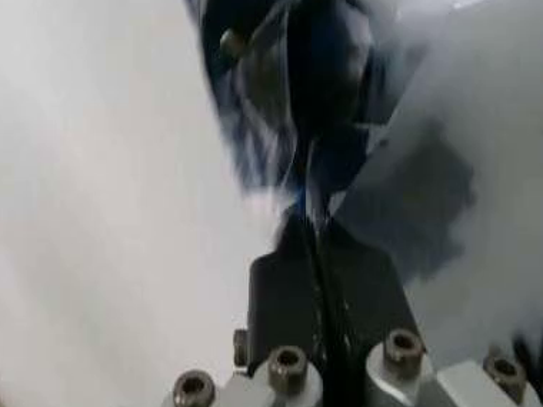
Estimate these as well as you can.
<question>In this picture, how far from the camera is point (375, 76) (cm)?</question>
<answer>15.2 cm</answer>
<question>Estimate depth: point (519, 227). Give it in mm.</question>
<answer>141 mm</answer>
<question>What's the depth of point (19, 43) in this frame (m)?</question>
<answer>0.273 m</answer>
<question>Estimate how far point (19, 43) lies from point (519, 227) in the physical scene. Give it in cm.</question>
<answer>27.1 cm</answer>
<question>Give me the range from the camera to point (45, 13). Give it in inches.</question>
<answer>9.7 in</answer>
